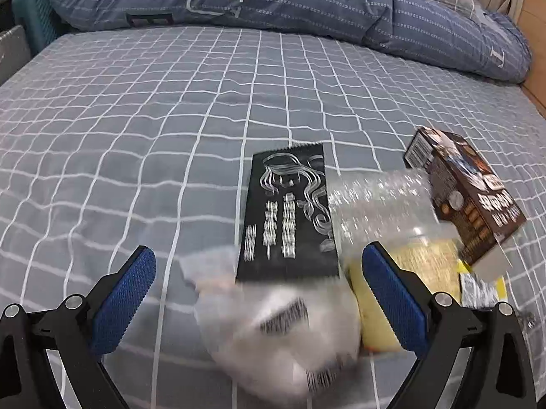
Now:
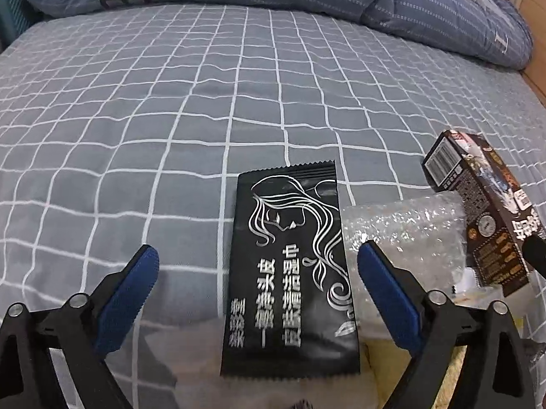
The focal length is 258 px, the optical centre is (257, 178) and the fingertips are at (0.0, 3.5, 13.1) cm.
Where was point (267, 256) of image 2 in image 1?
[272, 200]
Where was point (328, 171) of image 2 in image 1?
[318, 150]
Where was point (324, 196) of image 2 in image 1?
[314, 166]
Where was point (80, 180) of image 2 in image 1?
[126, 160]
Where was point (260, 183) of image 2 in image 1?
[269, 159]
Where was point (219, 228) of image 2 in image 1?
[238, 192]
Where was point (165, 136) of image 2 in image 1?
[196, 131]
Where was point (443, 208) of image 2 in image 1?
[410, 179]
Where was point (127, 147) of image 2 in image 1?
[165, 138]
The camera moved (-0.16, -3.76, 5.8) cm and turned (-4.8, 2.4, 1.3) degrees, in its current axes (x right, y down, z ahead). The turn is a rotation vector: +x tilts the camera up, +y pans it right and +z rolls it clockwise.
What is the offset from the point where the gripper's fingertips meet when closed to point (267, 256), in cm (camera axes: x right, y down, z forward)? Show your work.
Same point in image 1: (272, 200)
Lens distortion: small
With the camera's turn undone = (272, 200) rotated by (4.8, -2.4, -1.3) degrees = (261, 178)
Parallax in y = 178 - 256 = -78 px
Pixels from centre = 178 - 178 = 0 px
Depth = (focal length * move down - pixels from centre * move ahead) / parallax = (258 * (-3.76) - 0 * 5.8) / (-78) = (-970.08 - 0) / (-78) = -970.08 / (-78) = 12.4 cm
Right of the camera ≈ 0.5 cm
Down from the camera ≈ 3.9 cm
Offset = (right, down, depth) - fingertips = (0.5, 3.9, 12.4) - (0.0, 3.5, 13.1) = (0.5, 0.4, -0.7) cm
Between the fingers? yes
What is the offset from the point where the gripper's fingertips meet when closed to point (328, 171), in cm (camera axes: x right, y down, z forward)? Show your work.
Same point in image 1: (318, 150)
Lens distortion: small
With the camera's turn undone = (318, 150) rotated by (4.8, -2.4, -1.3) degrees = (307, 127)
Parallax in y = 127 - 171 = -44 px
Pixels from centre = 127 - 178 = -51 px
Depth = (focal length * move down - pixels from centre * move ahead) / parallax = (258 * (-3.76) - (-51) * 5.8) / (-44) = (-970.08 - (-295.8)) / (-44) = -674.28 / (-44) = 15.3 cm
Right of the camera = (x - centre x) * depth / focal length = (328 - 257) * 15.3 / 258 = 4.2 cm
Down from the camera = (y - centre y) * depth / focal length = (171 - 178) * 15.3 / 258 = -0.4 cm
Offset = (right, down, depth) - fingertips = (4.2, -0.4, 15.3) - (0.0, 3.5, 13.1) = (4.2, -3.9, 2.2) cm
Between the fingers? no
